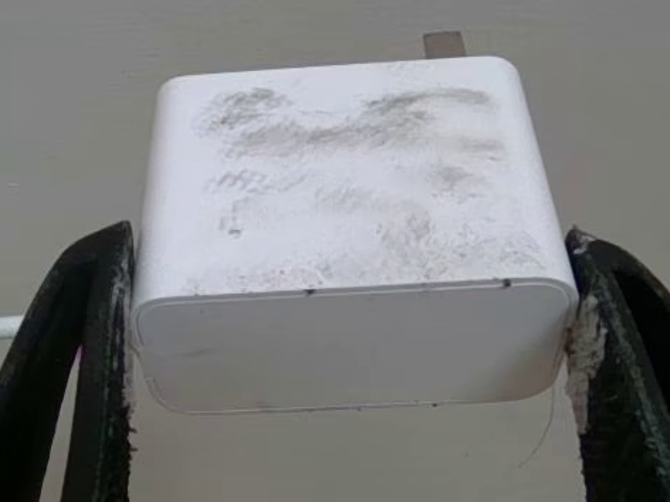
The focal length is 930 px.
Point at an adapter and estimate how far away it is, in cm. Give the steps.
Pixel: (347, 231)
Edges: (138, 246), (557, 226)
Size in pixels = √((557 − 138)² + (246 − 226)²) = 419 px
True size ≈ 5.5 cm
Depth = focal length × true size / size in pixels = 930 × 5.5 / 419 = 12.2 cm
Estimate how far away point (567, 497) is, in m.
0.483
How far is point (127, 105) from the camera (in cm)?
25.6
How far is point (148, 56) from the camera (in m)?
0.241
